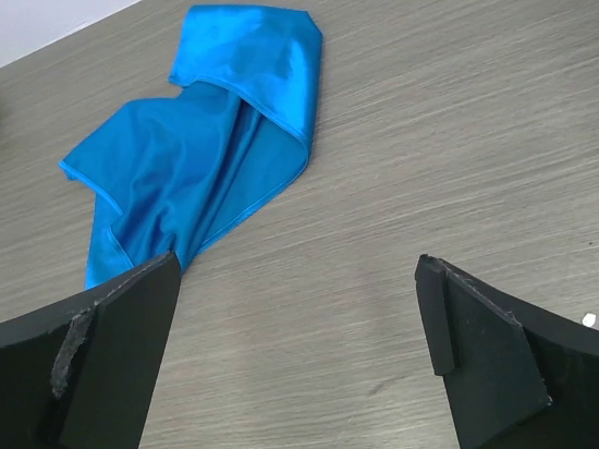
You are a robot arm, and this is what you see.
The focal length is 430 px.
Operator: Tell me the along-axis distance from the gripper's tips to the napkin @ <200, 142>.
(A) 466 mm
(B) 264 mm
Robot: (B)
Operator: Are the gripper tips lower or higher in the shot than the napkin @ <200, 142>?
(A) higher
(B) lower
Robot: (B)
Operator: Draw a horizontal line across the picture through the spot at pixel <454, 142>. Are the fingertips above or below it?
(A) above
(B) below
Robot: (B)
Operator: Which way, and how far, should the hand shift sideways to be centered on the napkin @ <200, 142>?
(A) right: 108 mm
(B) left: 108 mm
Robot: (B)
